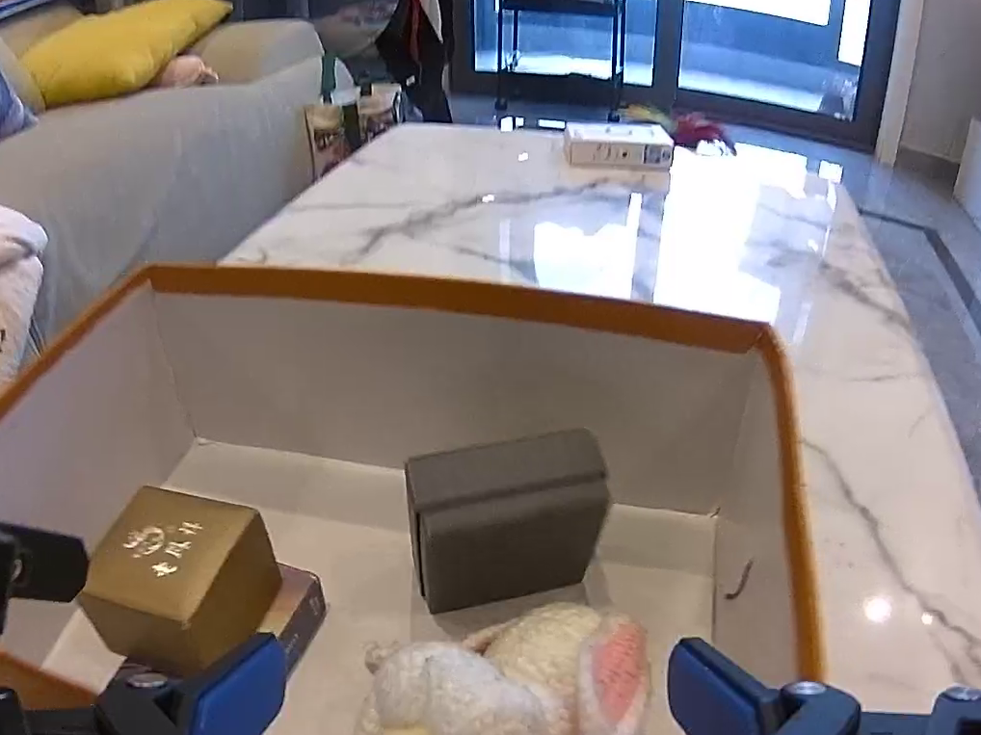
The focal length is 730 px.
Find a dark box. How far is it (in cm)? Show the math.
Location: (504, 518)
Edges: (411, 537), (609, 503)
Apparent size = sqrt((609 - 411)^2 + (537 - 503)^2) = 201 px
Real size: about 7.5 cm
Depth = focal length * real size / apparent size = 730 * 7.5 / 201 = 27.2 cm
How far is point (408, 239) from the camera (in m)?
0.595
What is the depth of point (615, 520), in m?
0.343
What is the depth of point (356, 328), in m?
0.315
